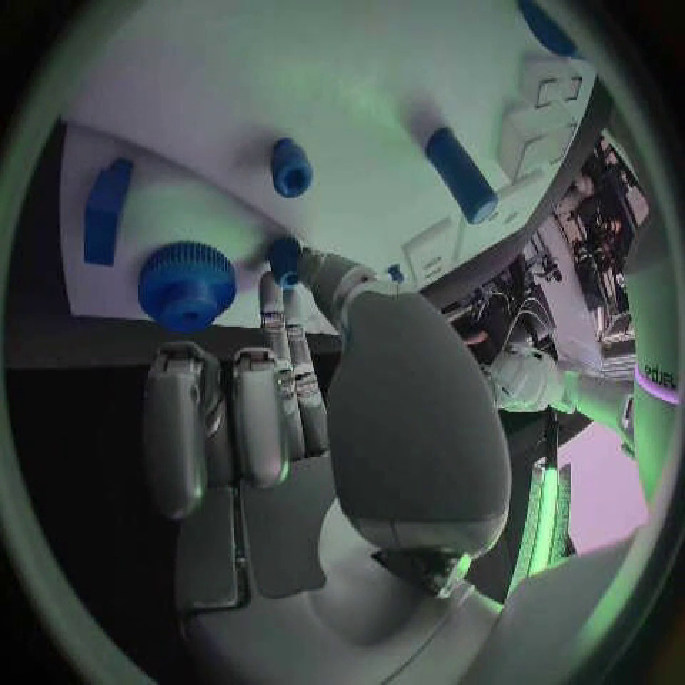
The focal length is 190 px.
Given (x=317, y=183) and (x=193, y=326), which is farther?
(x=193, y=326)

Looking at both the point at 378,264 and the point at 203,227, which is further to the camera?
the point at 378,264

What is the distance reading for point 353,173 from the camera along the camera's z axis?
0.08m

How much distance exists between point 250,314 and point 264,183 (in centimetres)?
11.5

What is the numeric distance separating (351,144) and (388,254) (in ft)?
0.39

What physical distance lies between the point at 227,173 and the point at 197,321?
0.08 metres

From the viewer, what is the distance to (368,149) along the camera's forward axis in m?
0.07

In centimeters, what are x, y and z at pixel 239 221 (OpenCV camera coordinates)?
(-4.8, -4.8, 8.2)

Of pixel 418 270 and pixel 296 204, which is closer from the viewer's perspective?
pixel 296 204

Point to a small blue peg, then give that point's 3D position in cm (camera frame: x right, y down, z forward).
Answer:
(286, 260), at (-2.8, -3.7, 10.4)

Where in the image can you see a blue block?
(103, 210)

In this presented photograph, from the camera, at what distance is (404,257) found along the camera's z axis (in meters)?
0.19

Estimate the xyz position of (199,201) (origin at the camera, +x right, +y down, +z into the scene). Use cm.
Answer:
(-5.9, -4.8, 6.2)

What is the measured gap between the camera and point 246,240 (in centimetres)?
9.5

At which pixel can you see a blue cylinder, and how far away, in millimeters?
(463,174), 60 millimeters

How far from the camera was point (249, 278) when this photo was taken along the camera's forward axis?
0.12m

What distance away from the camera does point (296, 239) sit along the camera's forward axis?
0.11 m

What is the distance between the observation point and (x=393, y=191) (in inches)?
3.82

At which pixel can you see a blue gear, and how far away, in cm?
[189, 283], 8.3 cm

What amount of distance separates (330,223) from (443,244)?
0.458 ft

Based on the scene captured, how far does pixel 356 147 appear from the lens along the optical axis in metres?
0.07
